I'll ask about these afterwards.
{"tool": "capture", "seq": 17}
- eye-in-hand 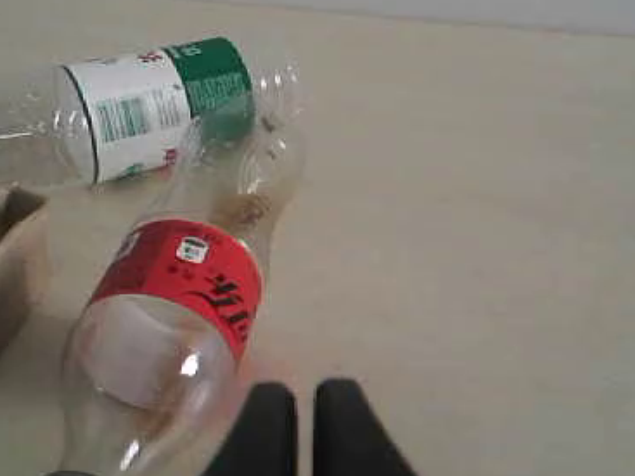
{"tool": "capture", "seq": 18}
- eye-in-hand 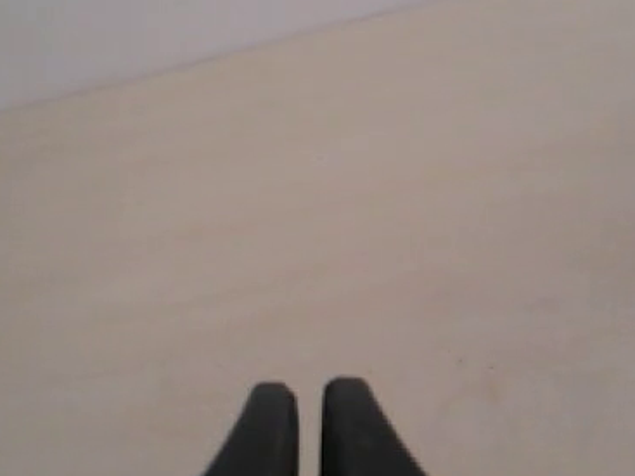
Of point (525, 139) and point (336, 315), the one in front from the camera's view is point (336, 315).
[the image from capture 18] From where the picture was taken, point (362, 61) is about 61.1cm away.
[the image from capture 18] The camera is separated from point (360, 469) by 9.1cm.
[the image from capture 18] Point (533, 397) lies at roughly 33.7cm from the camera.
